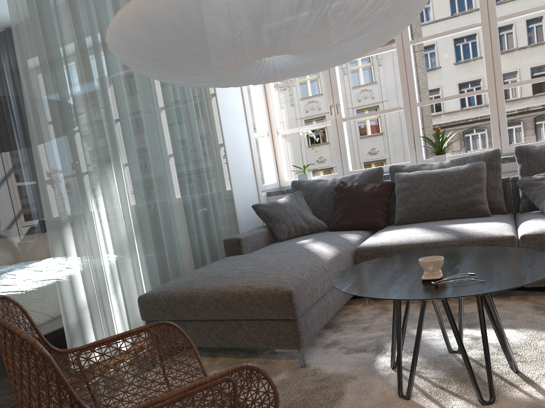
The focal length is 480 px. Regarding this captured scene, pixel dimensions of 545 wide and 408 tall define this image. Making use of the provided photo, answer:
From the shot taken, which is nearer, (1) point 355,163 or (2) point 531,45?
(2) point 531,45

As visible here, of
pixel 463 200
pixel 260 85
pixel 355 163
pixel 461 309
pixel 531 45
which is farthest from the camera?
pixel 355 163

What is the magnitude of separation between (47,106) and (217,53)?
3.63 feet

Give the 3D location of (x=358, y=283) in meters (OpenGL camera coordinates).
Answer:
(0.34, -0.31, -1.86)

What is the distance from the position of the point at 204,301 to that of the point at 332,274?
2.47 ft

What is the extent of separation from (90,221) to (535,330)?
7.80ft

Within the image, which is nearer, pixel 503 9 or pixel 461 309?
pixel 461 309

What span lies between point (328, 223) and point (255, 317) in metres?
1.76

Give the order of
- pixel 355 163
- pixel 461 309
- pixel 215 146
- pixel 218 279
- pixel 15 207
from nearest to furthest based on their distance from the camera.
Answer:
pixel 461 309 < pixel 15 207 < pixel 218 279 < pixel 215 146 < pixel 355 163

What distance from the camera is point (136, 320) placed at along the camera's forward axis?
9.46ft

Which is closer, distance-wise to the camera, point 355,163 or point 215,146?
point 215,146

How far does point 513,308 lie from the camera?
8.57ft

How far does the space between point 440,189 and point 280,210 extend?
122 cm

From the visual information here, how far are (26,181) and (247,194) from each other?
2194mm

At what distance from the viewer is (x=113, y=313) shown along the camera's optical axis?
8.97 ft

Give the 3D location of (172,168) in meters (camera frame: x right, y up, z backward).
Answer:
(-0.71, 0.25, -3.40)

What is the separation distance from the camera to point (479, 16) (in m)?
53.1

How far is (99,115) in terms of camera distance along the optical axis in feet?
9.35

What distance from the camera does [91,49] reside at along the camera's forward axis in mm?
2871

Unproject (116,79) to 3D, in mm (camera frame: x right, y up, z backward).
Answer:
(-965, 765, -3018)

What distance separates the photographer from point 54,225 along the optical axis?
246cm

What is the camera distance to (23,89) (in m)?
2.42

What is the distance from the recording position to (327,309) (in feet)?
8.53
